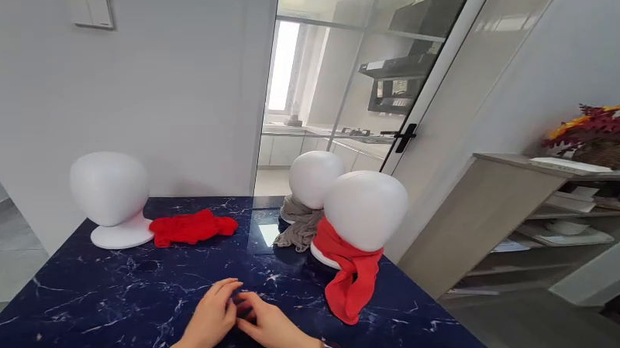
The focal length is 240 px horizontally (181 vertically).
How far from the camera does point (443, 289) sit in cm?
141.1

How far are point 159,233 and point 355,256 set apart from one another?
47.6 cm

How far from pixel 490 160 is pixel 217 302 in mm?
1248

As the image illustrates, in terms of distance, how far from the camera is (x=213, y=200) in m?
0.811

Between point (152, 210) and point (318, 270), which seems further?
point (152, 210)

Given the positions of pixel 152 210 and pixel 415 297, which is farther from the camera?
pixel 152 210

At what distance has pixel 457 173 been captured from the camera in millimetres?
1288

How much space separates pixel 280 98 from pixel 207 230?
3315 millimetres

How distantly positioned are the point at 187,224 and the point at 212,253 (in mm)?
131

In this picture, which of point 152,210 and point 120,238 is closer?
point 120,238

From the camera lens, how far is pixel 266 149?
3.283 meters

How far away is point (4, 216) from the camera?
135.9 cm

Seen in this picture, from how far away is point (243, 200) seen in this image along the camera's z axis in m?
0.848

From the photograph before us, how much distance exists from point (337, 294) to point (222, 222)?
367 mm

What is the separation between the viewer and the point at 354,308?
17.23 inches

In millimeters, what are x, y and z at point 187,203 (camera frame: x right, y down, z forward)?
(-419, 127, 755)

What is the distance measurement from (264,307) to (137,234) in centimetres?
40.9

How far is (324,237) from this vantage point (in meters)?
0.562

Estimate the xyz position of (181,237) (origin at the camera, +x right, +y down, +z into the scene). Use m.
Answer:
(-0.322, 0.210, 0.536)

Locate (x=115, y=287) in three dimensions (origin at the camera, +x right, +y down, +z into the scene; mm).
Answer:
(-376, 293, 359)

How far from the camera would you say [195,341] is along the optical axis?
25.3 centimetres
